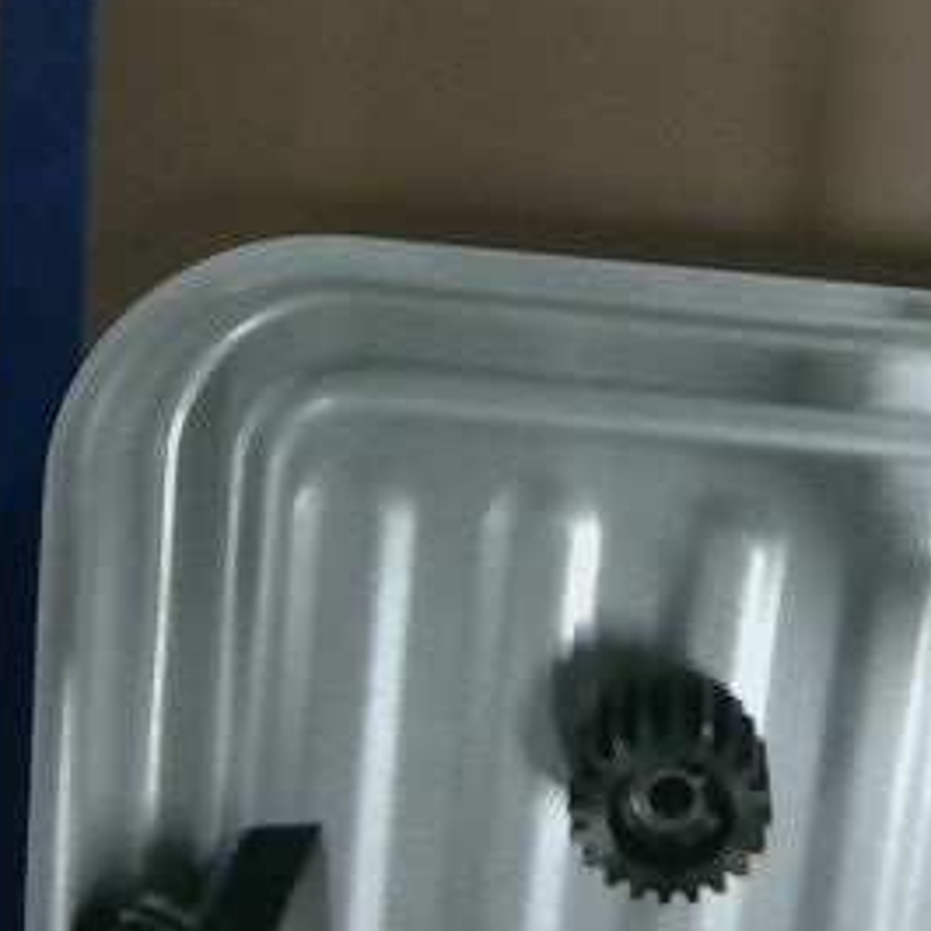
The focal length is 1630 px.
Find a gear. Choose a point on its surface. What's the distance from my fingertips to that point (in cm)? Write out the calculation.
Where the fingertips would meet: at (757, 877), depth ≈ 16.0 cm
Gear: at (666, 757), depth ≈ 17.2 cm
Ahead = object depth - fingertip depth = 17.2 - 16.0 = 1.2 cm
Right of the fingertips ≈ -0.9 cm
Down from the fingertips ≈ -0.8 cm
Total distance = sqrt(ahead^2 + right^2 + down^2) = sqrt(1.2^2 + (-0.9)^2 + (-0.8)^2) = 1.7 cm
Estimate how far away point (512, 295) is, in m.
0.166
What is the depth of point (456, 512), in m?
0.176
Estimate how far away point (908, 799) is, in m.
0.186
